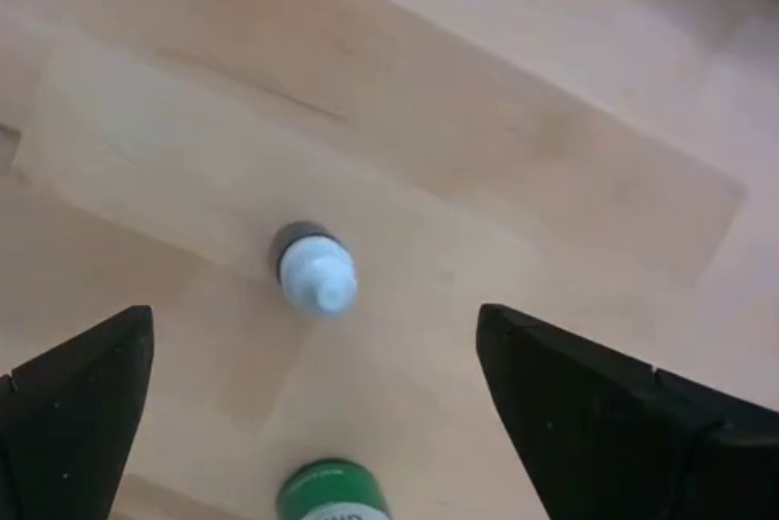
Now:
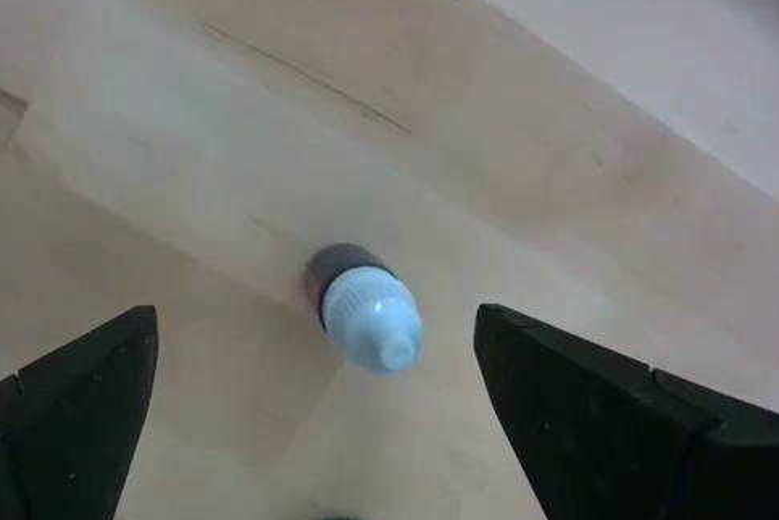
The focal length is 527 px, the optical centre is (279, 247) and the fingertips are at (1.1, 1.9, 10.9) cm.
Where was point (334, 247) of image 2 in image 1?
[293, 224]
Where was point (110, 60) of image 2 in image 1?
[86, 89]
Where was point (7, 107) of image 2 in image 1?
[4, 137]
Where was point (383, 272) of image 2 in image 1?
[327, 239]
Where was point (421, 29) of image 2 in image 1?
[348, 36]
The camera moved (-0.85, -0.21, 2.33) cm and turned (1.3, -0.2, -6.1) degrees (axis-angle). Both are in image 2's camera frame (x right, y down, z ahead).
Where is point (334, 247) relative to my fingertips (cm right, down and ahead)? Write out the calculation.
Match in image 1: (293, 224)
Lens distortion: small
With the camera's turn undone = (293, 224) rotated by (-1.3, 0.2, 6.1) degrees = (297, 238)
Shift in x = 297 - 334 = -37 px
Pixels from centre = 297 - 279 = 18 px
Depth = (focal length * move right - pixels from centre * move ahead) / shift = (527 * (-0.85) - 18 * 2.33) / (-37) = (-447.95 - 41.94) / (-37) = -489.89 / (-37) = 13.2 cm
Right of the camera = (x - centre x) * depth / focal length = (334 - 279) * 13.2 / 527 = 1.4 cm
Down from the camera = (y - centre y) * depth / focal length = (247 - 247) * 13.2 / 527 = 0.0 cm
Offset = (right, down, depth) - fingertips = (1.4, 0.0, 13.2) - (1.1, 1.9, 10.9) = (0.3, -1.9, 2.3) cm
Between the fingers? no
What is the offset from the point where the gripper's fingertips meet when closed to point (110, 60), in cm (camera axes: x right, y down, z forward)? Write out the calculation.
Match in image 1: (86, 89)
Lens distortion: small
With the camera's turn undone = (86, 89) rotated by (-1.3, 0.2, 6.1) degrees = (107, 83)
Shift in y = 83 - 60 = 23 px
Pixels from centre = 83 - 247 = -164 px
Depth = (focal length * move down - pixels from centre * move ahead) / shift = (527 * (-0.21) - (-164) * 2.33) / 23 = (-110.67 - (-382.12)) / 23 = 271.45 / 23 = 11.8 cm
Right of the camera = (x - centre x) * depth / focal length = (110 - 279) * 11.8 / 527 = -3.8 cm
Down from the camera = (y - centre y) * depth / focal length = (60 - 247) * 11.8 / 527 = -4.2 cm
Offset = (right, down, depth) - fingertips = (-3.8, -4.2, 11.8) - (1.1, 1.9, 10.9) = (-4.9, -6.1, 0.9) cm
Between the fingers? no
